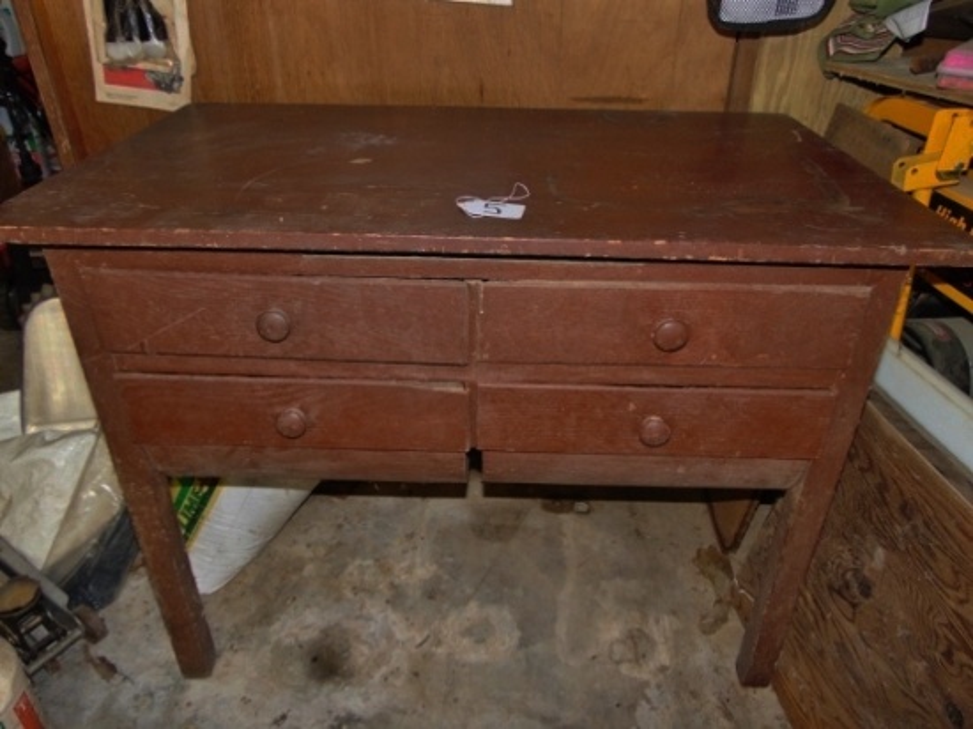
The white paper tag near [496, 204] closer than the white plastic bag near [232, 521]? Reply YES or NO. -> YES
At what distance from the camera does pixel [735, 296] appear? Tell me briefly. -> The camera is 0.954m from pixel [735, 296].
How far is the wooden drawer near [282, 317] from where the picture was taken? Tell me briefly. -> Close to 0.974m.
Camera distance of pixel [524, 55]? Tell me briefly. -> About 1.380m from the camera.
